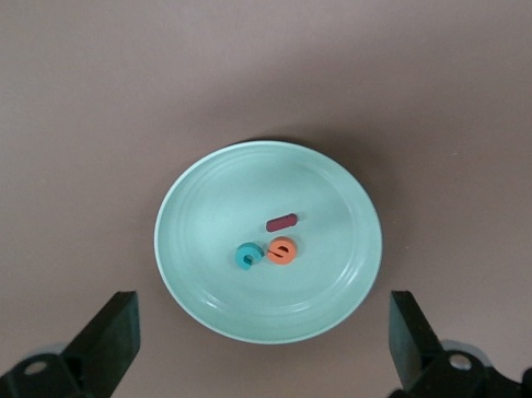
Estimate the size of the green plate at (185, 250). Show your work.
True size ≈ 19.5 cm
Opposite edges: (154, 242), (381, 242)
Size in pixels = 381 − 154 = 227 px
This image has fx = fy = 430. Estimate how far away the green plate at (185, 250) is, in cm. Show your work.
Distance = focal length × true size / size in pixels = 430 × 19.5 / 227 = 36.9 cm
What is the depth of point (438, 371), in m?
0.101
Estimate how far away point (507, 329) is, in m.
0.416
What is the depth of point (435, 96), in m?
0.355
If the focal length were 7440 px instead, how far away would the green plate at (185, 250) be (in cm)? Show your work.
Distance = focal length × true size / size in pixels = 7440 × 19.5 / 227 = 639.1 cm
